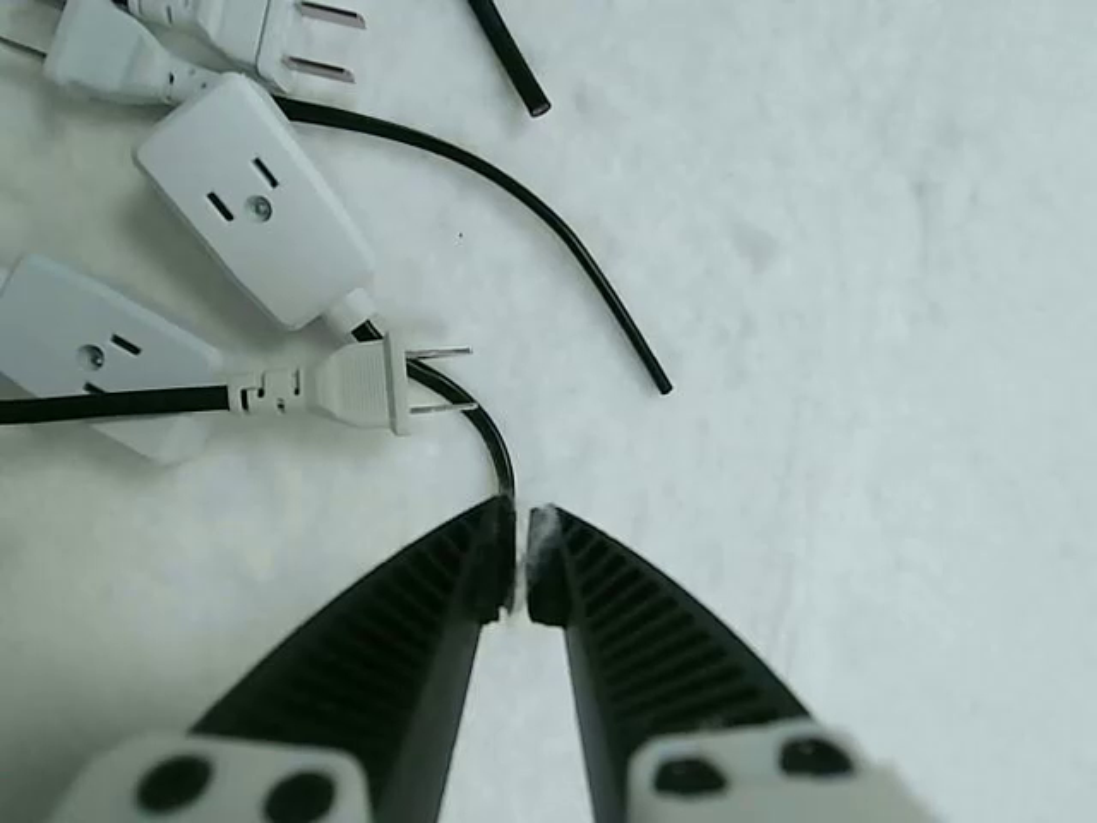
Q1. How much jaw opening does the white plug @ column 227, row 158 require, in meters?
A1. About 0.028 meters

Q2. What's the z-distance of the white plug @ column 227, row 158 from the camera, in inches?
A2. About 6.3 inches

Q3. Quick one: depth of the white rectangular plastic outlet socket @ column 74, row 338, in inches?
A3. About 6.5 inches

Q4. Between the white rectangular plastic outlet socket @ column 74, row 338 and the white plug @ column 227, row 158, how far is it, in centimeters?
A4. About 5.1 centimeters

